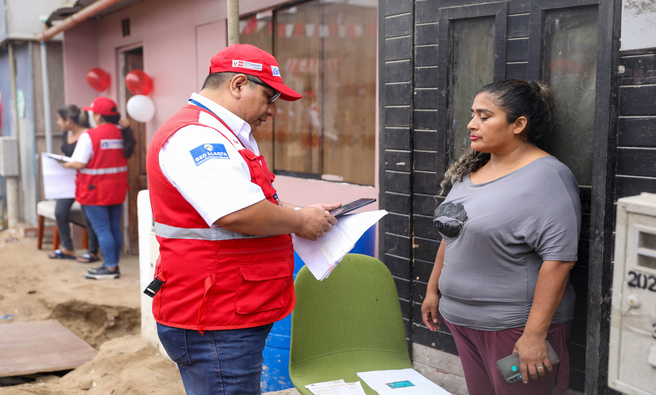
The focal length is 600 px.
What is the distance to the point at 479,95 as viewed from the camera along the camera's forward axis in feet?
8.02

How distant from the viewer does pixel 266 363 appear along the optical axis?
3414mm

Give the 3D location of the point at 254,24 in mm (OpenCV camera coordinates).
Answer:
(-656, -1543, 5379)

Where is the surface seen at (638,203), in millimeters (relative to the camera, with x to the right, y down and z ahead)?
(709, 14, 1377)

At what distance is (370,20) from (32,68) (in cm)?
725

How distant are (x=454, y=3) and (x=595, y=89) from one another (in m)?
0.91

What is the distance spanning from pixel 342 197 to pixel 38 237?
19.7ft

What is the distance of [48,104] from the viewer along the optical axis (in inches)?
351

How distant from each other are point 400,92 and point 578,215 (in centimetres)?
136

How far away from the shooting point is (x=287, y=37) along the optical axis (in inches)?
200

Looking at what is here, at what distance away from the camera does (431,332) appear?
3.32m

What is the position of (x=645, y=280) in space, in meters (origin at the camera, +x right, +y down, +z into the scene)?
(0.73, 0.19, 1.38)

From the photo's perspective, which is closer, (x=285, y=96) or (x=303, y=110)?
(x=285, y=96)

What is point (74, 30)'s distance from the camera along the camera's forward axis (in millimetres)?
8750

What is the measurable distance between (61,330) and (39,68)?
5930 mm

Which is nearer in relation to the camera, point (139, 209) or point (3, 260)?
point (139, 209)

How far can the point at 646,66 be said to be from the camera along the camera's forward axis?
7.41 feet

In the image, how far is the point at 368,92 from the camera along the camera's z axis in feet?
14.1

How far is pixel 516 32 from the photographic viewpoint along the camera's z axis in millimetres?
2779

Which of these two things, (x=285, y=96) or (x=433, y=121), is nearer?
(x=285, y=96)

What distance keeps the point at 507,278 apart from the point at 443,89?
1190 mm

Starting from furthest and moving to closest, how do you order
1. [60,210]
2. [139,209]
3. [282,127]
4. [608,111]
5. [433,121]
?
[60,210] → [282,127] → [139,209] → [433,121] → [608,111]

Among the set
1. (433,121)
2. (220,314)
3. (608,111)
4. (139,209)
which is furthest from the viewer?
(139,209)
